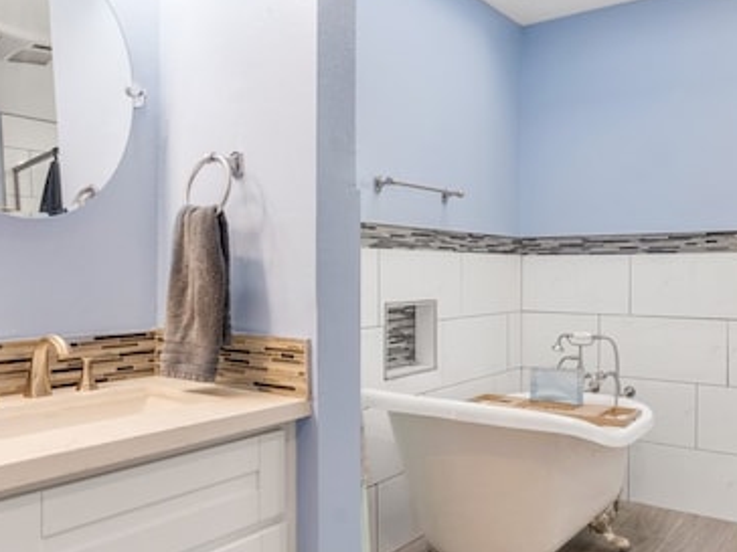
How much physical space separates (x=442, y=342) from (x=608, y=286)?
3.11 feet

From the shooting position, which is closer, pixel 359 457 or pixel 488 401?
pixel 359 457

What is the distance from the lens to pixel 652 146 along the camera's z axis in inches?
125

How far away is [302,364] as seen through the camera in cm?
159

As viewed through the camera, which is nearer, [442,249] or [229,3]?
[229,3]

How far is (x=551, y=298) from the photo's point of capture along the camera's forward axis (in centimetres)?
351

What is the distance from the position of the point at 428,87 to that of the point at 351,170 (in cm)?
148

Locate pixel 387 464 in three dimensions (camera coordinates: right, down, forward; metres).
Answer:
(0.08, 0.76, 2.71)

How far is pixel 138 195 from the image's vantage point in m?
1.97

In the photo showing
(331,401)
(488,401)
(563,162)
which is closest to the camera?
(331,401)

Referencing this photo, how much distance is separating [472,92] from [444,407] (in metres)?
1.76

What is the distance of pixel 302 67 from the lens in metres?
1.61

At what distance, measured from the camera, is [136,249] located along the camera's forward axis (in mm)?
1958

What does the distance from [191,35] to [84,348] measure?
2.88ft

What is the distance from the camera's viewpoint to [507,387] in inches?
137

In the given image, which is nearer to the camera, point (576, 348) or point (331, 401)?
point (331, 401)

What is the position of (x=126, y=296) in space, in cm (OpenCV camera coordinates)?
(-65, 6, 193)

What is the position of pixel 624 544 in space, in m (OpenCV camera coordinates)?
(1.05, 1.10, 2.63)

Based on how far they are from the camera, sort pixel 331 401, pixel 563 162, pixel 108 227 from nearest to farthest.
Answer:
pixel 331 401
pixel 108 227
pixel 563 162

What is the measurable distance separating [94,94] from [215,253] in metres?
0.58

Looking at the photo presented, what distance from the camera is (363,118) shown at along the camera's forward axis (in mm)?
2676

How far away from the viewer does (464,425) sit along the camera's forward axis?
2.15 metres

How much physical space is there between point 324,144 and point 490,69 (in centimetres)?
210
